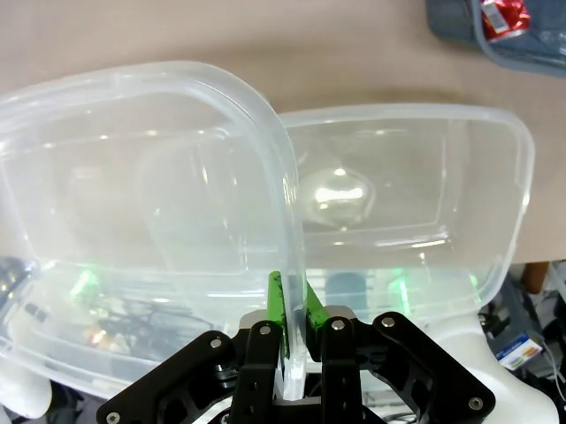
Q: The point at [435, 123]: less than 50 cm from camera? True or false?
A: True.
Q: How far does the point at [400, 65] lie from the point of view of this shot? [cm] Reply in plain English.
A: It's 26.3 cm away.
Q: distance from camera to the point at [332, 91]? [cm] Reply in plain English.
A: Approximately 28.4 cm.
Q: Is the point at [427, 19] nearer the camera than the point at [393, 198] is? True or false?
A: True.
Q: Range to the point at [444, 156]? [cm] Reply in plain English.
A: Around 30.4 cm.
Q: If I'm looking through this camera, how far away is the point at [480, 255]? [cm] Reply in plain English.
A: The depth is 35.4 cm.
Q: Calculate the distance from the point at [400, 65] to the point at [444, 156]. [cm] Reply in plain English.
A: About 10.7 cm, straight-line.
